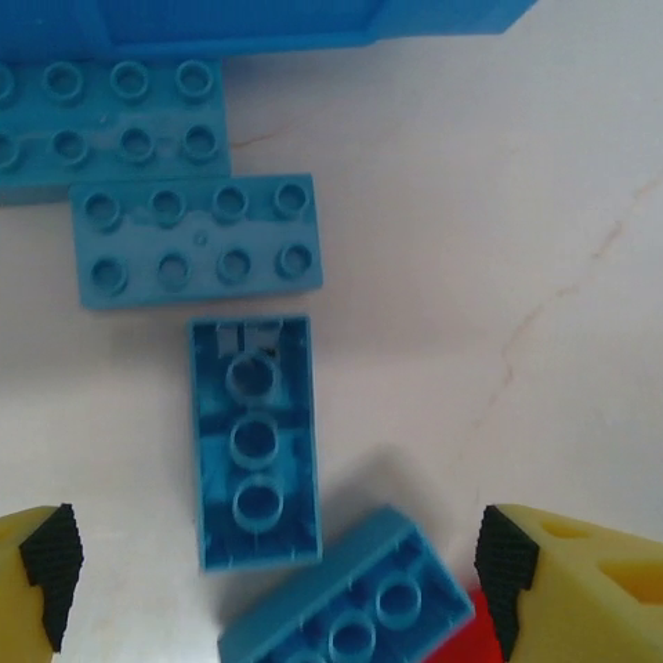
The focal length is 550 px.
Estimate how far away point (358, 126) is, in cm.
16.8
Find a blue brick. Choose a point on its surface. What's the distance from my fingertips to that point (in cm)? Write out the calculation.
Where the fingertips would meet: at (276, 532), depth: about 9.4 cm
Blue brick: at (249, 365), depth: about 14.1 cm
Forward = object depth - fingertip depth = 14.1 - 9.4 = 4.7 cm
Right of the fingertips: about -0.6 cm
Down from the fingertips: about -2.6 cm
Total distance = sqrt(forward^2 + right^2 + down^2) = sqrt(4.7^2 + (-0.6)^2 + (-2.6)^2) = 5.4 cm
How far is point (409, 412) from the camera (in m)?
0.170
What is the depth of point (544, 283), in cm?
18.0
